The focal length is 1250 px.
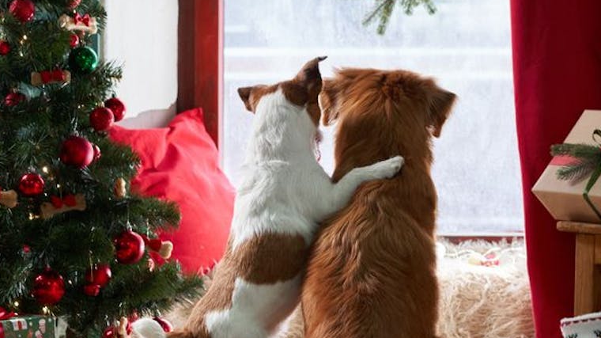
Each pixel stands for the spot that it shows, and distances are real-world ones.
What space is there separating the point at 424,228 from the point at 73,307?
1194 millimetres

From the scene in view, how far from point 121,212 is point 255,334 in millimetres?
1014

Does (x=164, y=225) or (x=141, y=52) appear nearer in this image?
(x=164, y=225)

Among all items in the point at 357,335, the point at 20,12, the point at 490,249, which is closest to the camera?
the point at 357,335

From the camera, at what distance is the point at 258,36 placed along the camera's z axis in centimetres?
394

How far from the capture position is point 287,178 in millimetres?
2370

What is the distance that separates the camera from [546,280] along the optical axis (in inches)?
132

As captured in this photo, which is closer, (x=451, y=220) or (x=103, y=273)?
(x=103, y=273)

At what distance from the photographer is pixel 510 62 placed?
3.84 m

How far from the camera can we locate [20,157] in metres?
3.07

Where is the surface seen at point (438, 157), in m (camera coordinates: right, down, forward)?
(0.42, -0.04, 3.83)

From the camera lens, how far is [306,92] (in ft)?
7.98

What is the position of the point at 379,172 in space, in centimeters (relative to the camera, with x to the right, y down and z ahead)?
(15, 1, 230)

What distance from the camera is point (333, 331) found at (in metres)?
2.17

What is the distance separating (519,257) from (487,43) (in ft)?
2.23

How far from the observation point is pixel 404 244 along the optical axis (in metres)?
2.23

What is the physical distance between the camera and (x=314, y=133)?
245cm

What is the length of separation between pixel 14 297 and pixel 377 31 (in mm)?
1431

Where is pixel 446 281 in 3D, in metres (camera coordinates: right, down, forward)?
(0.40, 0.31, 3.45)

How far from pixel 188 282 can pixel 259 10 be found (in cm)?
103

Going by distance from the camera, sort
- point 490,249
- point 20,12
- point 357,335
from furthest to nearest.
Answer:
1. point 490,249
2. point 20,12
3. point 357,335

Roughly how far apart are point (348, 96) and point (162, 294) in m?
1.03

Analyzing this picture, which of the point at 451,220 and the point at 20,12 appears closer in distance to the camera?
the point at 20,12
